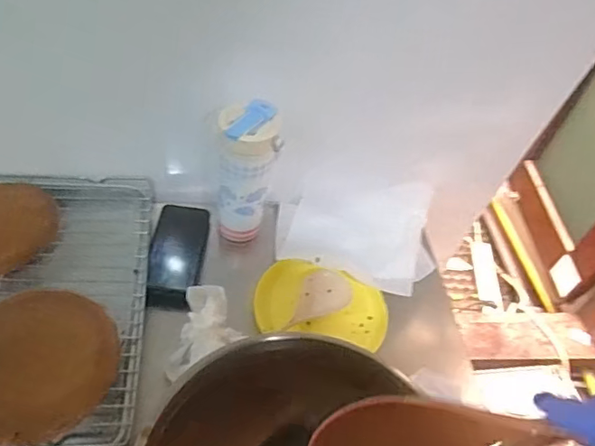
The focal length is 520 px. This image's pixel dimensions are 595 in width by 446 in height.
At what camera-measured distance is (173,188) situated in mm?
841

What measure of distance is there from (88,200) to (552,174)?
150.5 centimetres

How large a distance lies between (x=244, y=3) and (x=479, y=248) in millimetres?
1221

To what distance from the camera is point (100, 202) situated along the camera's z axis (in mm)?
768

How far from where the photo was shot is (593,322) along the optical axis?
4.893ft

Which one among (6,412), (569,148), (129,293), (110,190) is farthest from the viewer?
(569,148)

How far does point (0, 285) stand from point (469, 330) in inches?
47.47

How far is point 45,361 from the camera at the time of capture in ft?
1.858

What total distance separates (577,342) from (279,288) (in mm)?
1111

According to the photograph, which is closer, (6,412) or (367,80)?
(6,412)

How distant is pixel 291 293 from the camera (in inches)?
28.83

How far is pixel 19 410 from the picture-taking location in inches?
21.11

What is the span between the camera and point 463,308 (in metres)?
1.756

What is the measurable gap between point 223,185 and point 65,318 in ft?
0.912

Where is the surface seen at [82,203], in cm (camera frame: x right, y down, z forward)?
(-32.5, -2.9, 76.0)

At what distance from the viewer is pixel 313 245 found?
0.801m

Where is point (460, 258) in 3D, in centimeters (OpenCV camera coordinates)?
(56.1, 12.2, 186.6)

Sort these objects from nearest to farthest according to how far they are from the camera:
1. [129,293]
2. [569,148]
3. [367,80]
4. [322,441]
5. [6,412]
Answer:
[322,441] < [6,412] < [129,293] < [367,80] < [569,148]

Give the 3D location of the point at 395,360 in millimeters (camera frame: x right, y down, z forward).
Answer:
(125, 177, 690)

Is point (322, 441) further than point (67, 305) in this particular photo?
No

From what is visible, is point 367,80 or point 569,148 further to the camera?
point 569,148

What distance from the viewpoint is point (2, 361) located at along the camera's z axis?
1.844 ft

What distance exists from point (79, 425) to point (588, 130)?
1.625 metres
